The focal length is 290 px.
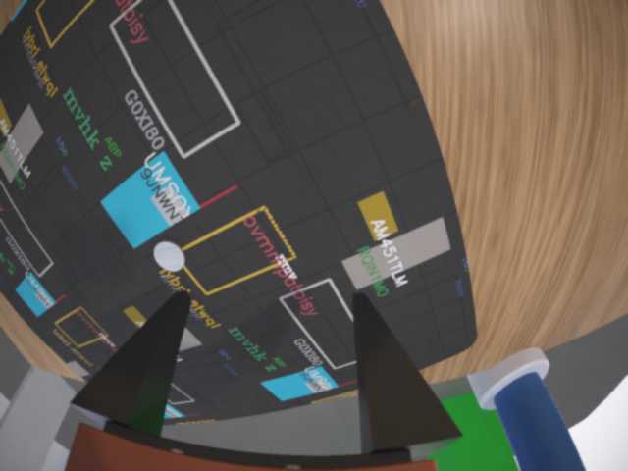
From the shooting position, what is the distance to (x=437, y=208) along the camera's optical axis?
15.0 cm

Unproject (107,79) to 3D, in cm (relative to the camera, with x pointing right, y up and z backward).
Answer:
(-10.6, 8.0, -10.9)

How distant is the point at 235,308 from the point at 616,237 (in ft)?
1.10

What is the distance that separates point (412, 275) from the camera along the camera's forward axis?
0.17 meters

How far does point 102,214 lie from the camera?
0.14 m

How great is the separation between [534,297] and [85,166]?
33.3 centimetres

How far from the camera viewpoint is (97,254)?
159mm

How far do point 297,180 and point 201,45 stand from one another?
8.1cm

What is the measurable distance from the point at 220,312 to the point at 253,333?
2.8 cm

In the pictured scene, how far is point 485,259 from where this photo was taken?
169 millimetres

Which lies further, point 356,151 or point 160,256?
point 160,256

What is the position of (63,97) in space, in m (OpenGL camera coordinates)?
(-0.141, 0.078, -0.109)

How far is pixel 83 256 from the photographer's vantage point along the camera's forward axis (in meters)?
0.16

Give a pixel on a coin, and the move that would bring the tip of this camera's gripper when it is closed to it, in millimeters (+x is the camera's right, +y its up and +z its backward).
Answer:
[169,255], offset (-63, 18, -25)

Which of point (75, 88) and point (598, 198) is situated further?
point (598, 198)

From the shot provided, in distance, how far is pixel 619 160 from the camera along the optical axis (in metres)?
0.13

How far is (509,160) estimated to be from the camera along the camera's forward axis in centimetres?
13.7

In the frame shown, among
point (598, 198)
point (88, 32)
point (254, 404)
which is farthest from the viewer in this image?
point (254, 404)
